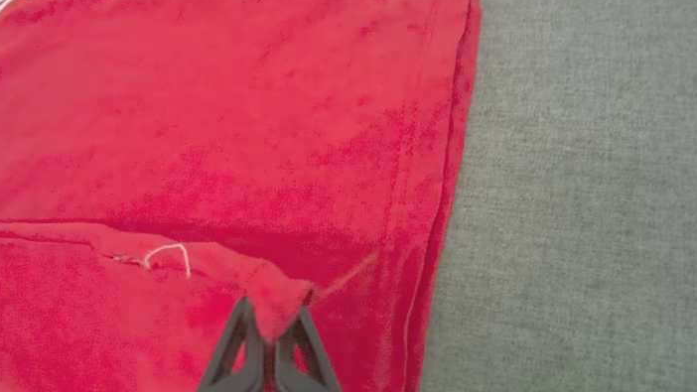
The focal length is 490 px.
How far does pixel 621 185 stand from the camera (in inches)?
7.02

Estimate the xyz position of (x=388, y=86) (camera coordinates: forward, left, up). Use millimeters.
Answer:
(214, -16, 46)

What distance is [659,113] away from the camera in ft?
0.61

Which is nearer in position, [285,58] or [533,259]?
[533,259]

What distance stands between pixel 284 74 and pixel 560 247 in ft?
0.45

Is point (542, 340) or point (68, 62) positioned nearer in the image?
point (542, 340)

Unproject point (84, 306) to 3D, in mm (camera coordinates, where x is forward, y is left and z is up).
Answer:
(165, 97, -41)

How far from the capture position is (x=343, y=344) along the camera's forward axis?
15.9 cm

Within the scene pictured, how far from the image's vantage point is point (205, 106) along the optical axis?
0.756 feet

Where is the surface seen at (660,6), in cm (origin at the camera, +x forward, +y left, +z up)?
(20.7, -11.7, 7.1)

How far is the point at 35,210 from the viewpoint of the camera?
0.21 metres

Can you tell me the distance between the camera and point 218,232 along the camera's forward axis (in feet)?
0.63

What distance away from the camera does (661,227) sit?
6.71 inches

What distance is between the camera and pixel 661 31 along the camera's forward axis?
20.2 cm

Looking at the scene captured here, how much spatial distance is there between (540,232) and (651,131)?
2.06 inches

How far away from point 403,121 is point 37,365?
6.68 inches

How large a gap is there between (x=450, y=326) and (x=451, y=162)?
0.197 feet

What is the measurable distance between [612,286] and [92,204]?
205 mm

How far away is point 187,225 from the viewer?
7.78 inches
